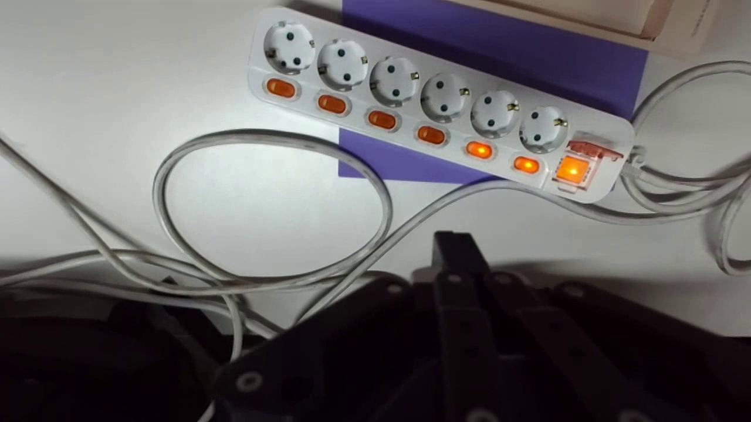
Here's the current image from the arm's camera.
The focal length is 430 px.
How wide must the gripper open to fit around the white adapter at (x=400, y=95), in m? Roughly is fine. 0.07
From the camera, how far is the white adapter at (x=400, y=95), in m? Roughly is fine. 0.36
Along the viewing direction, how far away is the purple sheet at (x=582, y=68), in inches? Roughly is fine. 14
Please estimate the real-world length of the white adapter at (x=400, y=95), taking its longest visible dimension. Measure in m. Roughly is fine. 0.31
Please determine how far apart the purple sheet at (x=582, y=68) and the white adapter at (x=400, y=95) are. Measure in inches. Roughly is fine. 6
